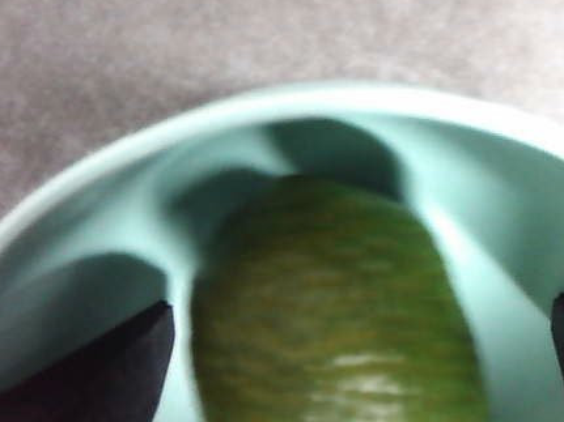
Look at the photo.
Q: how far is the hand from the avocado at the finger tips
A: approx. 30 millimeters
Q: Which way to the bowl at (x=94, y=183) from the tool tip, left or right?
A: left
